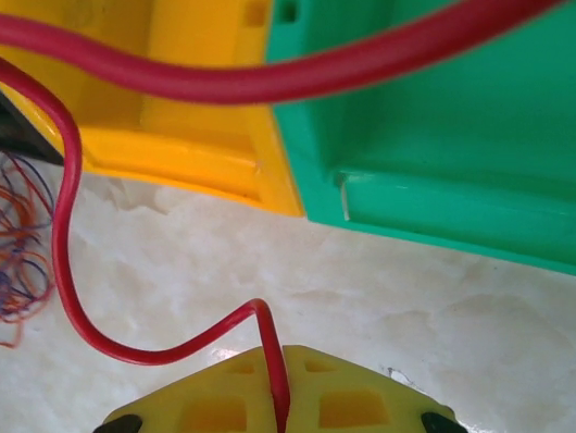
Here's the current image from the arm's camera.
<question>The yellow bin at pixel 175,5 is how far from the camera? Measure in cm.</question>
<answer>20.4 centimetres</answer>
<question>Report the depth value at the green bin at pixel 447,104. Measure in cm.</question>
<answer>15.8 centimetres</answer>
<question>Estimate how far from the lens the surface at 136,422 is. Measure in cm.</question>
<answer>6.1 centimetres</answer>
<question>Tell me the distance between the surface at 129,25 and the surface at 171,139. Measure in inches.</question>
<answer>3.2 inches</answer>
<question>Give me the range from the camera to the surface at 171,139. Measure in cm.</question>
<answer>16.0 centimetres</answer>
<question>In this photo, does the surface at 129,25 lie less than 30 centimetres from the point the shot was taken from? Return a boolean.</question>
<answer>true</answer>
